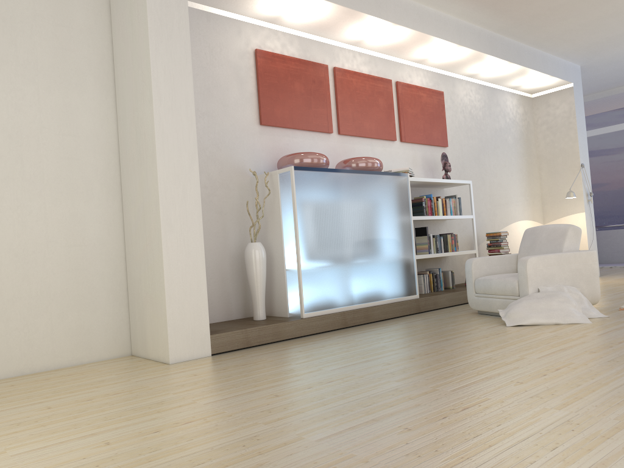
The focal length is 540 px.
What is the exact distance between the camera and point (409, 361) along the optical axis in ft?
11.5

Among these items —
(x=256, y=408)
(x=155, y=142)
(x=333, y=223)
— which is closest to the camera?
(x=256, y=408)

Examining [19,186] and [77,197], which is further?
[77,197]

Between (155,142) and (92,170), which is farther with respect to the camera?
(92,170)

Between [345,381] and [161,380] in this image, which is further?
[161,380]

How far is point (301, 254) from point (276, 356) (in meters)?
1.19

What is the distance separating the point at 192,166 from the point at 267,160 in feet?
4.82

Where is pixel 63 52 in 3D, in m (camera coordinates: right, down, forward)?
(-2.02, -1.47, 4.39)

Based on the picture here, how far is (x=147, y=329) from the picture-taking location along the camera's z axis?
4.31m

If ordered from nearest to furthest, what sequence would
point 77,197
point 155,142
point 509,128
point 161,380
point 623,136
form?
point 161,380, point 155,142, point 77,197, point 509,128, point 623,136

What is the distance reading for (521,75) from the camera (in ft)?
27.3

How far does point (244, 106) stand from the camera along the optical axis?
549 centimetres

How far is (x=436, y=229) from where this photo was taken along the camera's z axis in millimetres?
7403

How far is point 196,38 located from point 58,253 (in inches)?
94.6

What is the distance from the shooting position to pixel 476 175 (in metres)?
8.13

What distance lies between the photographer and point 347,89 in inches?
253

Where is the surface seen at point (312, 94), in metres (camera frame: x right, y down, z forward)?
(0.00, -1.56, 6.05)

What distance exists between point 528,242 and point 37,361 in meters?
4.69

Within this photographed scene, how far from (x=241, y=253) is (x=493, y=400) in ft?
10.7

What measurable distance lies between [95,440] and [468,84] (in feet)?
24.4

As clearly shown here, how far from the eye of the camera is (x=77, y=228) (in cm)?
436

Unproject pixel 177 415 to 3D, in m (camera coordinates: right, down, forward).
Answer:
(-0.66, 0.89, 2.65)

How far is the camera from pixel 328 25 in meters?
5.97
